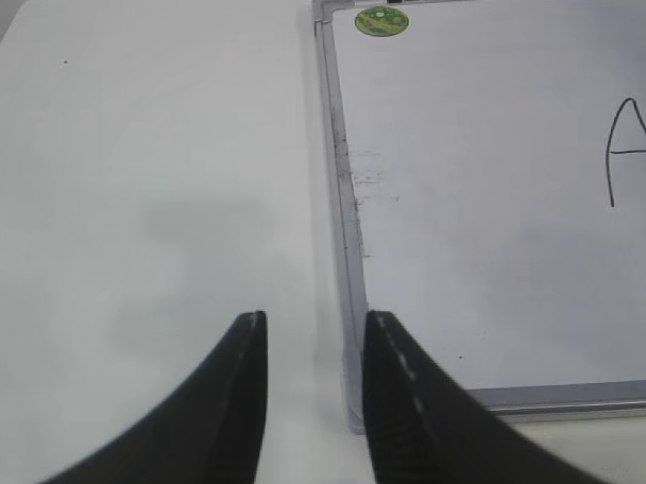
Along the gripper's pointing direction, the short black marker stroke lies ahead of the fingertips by 358 mm.
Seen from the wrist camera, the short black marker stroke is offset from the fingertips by 272 mm right.
